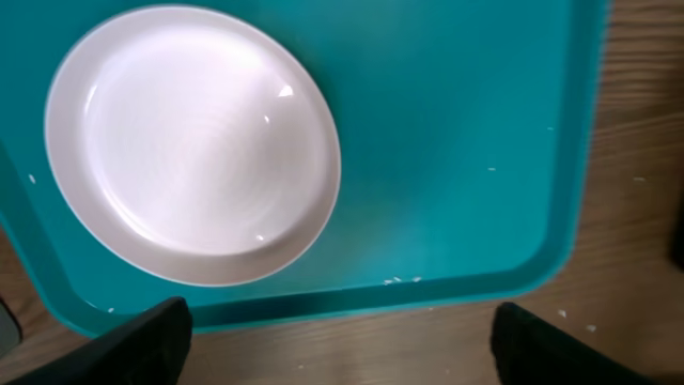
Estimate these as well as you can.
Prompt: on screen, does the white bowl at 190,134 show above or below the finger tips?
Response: The white bowl at 190,134 appears above the finger tips in the picture.

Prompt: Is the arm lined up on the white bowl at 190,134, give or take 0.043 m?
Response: No.

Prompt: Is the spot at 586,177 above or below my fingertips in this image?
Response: In the image, the spot at 586,177 is above the fingertips.

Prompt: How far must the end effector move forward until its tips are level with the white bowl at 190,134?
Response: 15.8 cm more.

